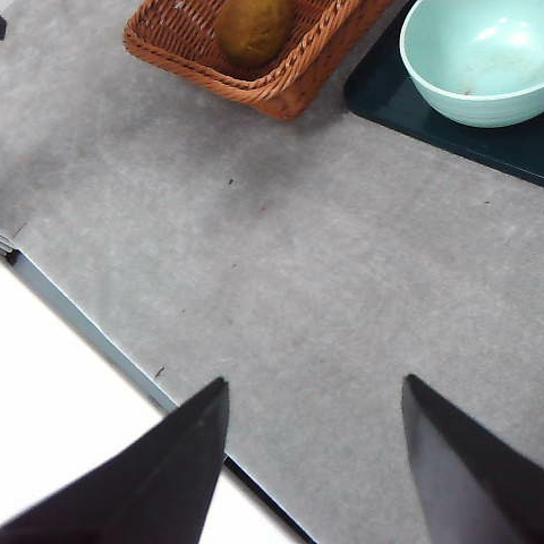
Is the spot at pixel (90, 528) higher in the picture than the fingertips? no
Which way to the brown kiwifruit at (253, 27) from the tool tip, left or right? left
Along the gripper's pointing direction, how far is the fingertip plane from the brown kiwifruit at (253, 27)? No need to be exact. 14 inches
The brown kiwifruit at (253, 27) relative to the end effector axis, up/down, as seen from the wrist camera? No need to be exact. 4 inches up
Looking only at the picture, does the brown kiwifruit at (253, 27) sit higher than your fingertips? yes
